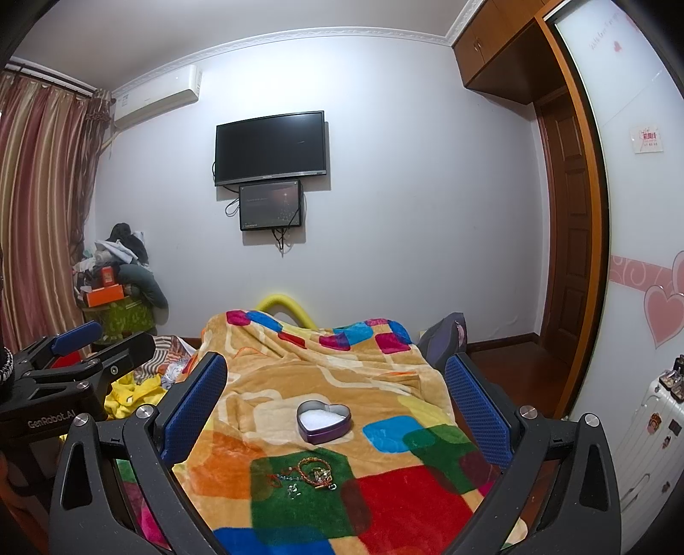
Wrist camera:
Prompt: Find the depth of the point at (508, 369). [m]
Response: 1.47 m

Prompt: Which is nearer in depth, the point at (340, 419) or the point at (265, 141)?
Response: The point at (340, 419)

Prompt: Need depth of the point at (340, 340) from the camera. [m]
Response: 0.98 m

